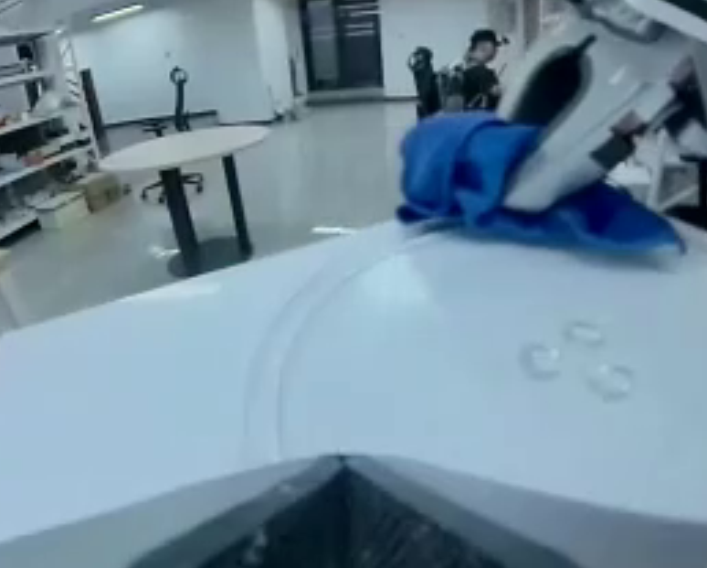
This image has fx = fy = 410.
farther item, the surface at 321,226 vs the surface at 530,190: surface at 321,226
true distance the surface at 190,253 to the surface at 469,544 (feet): 7.7
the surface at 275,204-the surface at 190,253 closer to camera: surface at 190,253
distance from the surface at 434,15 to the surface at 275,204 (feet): 13.3
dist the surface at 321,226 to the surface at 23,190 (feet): 10.2
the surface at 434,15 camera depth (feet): 16.4
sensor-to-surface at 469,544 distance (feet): 0.2
